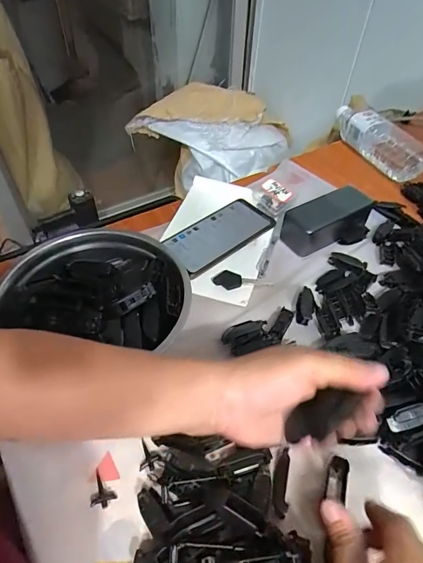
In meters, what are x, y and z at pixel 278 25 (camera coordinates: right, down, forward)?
(0.200, -0.763, 1.109)

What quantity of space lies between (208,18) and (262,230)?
0.92 m

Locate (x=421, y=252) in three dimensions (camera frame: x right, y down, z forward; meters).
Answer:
(0.275, -0.038, 0.489)

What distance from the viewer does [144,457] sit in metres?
0.35

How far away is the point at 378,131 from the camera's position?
642mm

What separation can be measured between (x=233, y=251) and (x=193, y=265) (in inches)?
2.49

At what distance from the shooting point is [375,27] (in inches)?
32.22

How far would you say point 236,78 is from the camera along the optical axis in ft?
3.80

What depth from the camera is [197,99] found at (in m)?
1.08

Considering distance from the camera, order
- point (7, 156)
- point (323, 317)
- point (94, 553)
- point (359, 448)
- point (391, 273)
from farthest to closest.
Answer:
point (7, 156) > point (391, 273) > point (323, 317) > point (359, 448) > point (94, 553)

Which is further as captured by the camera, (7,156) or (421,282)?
(7,156)

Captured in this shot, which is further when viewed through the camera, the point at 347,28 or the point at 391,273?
the point at 347,28

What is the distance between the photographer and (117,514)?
12.59 inches

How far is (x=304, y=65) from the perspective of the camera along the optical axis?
1.27 metres

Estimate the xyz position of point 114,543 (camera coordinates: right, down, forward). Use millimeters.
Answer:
(-79, 215, 306)

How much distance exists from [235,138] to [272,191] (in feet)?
1.97

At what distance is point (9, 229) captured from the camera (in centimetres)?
141.1

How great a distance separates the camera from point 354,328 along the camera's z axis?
436 mm

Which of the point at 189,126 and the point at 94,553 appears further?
the point at 189,126

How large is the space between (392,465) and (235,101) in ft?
3.33

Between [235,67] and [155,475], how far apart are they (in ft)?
3.76

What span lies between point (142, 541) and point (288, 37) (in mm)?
1328

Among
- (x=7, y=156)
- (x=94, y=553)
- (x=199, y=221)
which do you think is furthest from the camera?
(x=7, y=156)
